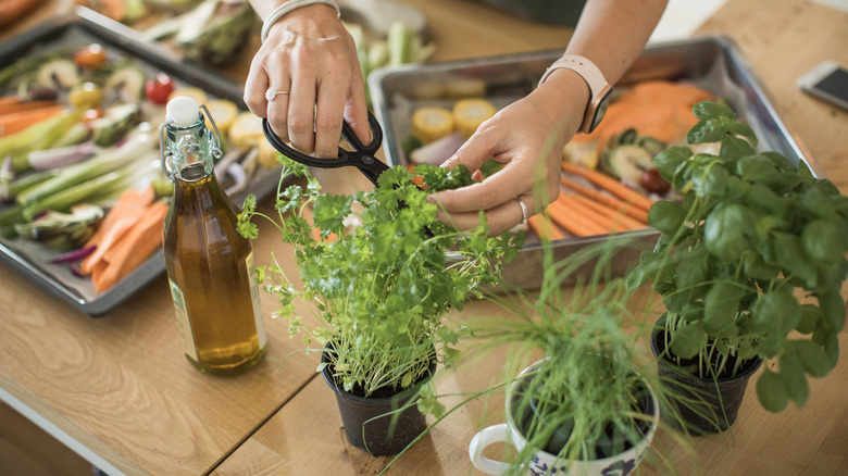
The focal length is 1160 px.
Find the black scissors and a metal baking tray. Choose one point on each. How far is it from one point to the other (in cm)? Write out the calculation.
Black scissors: at (344, 154), depth: about 95.3 cm
Metal baking tray: at (525, 75), depth: about 136.1 cm
Difference across the image: about 22.1 cm
Depth difference = 136.1 - 95.3 = 40.8 cm
Distance = sqrt(difference across the image^2 + depth difference^2) = sqrt(22.1^2 + 40.8^2) = 46.4 cm
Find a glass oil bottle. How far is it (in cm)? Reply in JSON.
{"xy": [208, 251], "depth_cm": 93.0}
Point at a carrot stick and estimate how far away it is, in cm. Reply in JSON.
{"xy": [609, 185], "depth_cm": 126.2}
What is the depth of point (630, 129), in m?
1.331
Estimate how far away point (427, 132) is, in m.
1.320
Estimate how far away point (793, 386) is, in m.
0.755
